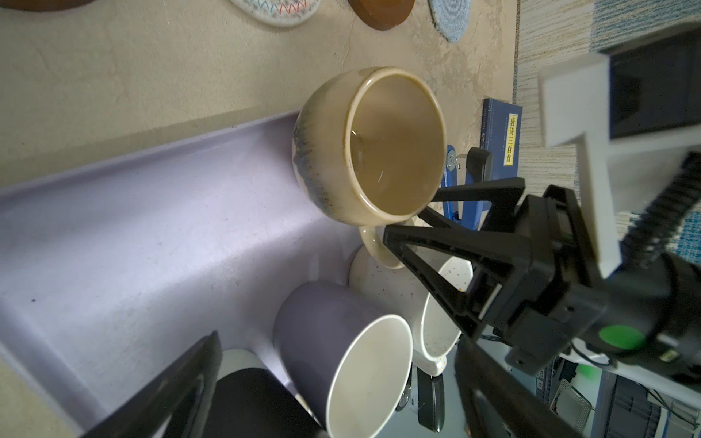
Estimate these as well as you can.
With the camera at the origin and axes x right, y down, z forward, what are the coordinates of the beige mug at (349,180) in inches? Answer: 0.2, -0.6, 5.0
